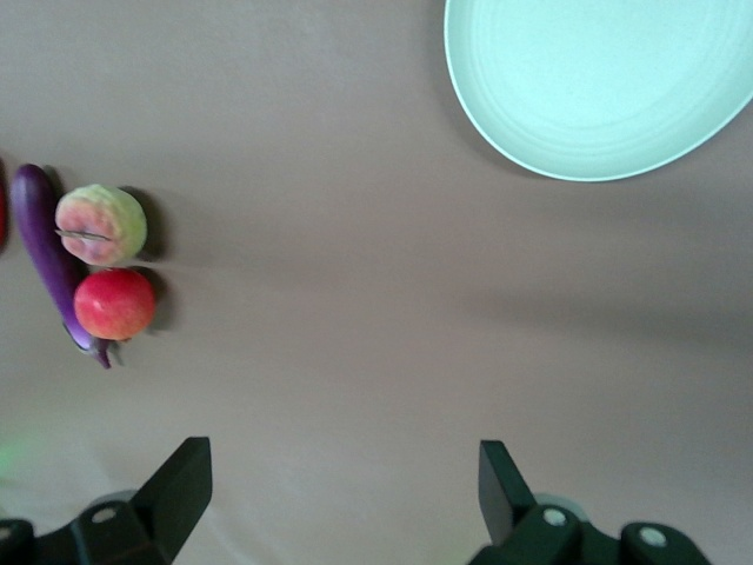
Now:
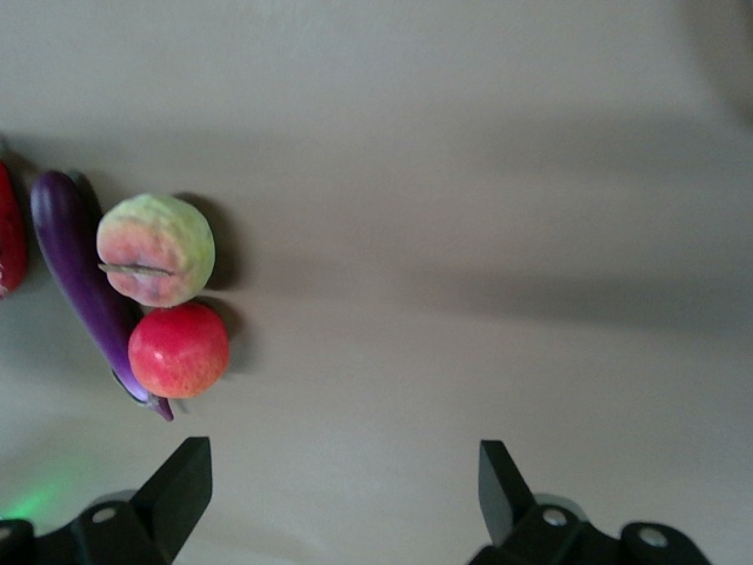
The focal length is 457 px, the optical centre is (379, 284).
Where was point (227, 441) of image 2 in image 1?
[153, 389]
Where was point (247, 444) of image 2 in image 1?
[168, 391]
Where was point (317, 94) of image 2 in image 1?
[217, 122]
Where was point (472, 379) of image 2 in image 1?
[329, 334]
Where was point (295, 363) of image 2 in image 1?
[205, 320]
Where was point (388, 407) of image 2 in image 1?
[272, 357]
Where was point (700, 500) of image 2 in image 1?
[492, 432]
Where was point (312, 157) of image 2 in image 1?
[215, 164]
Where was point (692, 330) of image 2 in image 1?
[468, 297]
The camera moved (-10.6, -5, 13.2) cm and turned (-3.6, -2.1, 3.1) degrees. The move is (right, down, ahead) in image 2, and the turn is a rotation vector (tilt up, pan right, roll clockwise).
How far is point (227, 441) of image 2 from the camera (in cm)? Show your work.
In image 1: (153, 389)
Lens distortion: small
Corrected for the turn = (153, 389) rotated by (3.6, 2.1, -3.1) degrees = (181, 369)
Disparity in y = 369 - 441 = -72 px
Pixels from centre = 369 - 284 = 85 px
Depth = (focal length * move down - pixels from centre * move ahead) / disparity = (457 * (-5) - 85 * 13.2) / (-72) = (-2285 - 1122) / (-72) = -3407 / (-72) = 47.3 cm
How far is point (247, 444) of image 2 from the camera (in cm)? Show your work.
In image 1: (168, 391)
Lens distortion: small
Corrected for the turn = (168, 391) rotated by (3.6, 2.1, -3.1) degrees = (196, 370)
Disparity in y = 370 - 444 = -74 px
Pixels from centre = 370 - 284 = 86 px
Depth = (focal length * move down - pixels from centre * move ahead) / disparity = (457 * (-5) - 86 * 13.2) / (-74) = (-2285 - 1135.2) / (-74) = -3420.2 / (-74) = 46.2 cm
